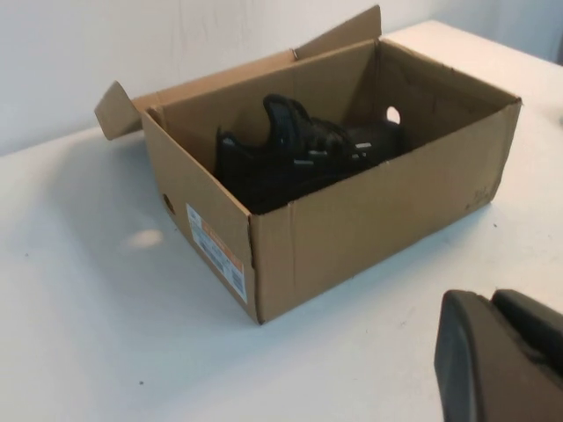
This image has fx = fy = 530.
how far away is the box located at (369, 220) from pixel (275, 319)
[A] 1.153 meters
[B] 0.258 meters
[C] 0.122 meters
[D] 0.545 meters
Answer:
[C] 0.122 meters
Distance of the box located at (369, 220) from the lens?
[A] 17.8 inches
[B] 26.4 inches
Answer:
[A] 17.8 inches
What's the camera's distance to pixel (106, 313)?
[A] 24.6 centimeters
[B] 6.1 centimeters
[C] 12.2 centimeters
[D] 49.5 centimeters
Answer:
[D] 49.5 centimeters
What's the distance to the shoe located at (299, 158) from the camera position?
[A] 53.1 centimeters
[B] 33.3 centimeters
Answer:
[A] 53.1 centimeters
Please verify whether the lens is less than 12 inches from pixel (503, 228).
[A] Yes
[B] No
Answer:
[B] No
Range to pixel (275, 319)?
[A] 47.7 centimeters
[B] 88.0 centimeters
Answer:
[A] 47.7 centimeters
